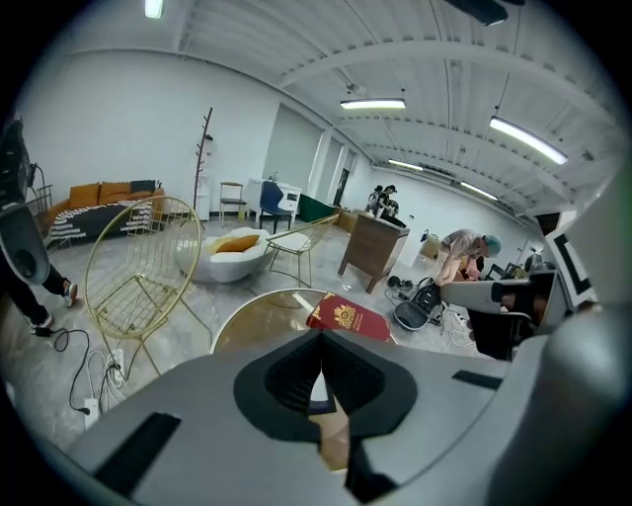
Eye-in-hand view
Along the viewing direction, how far away is the point at [439, 144]? In feet, please. -> 7.5 ft
Need depth of the point at [347, 145] from the camera. In feet, please. -> 12.7 ft
From where this photo was taken, how far away is the point at [431, 145]? In feet, please. -> 8.2 ft
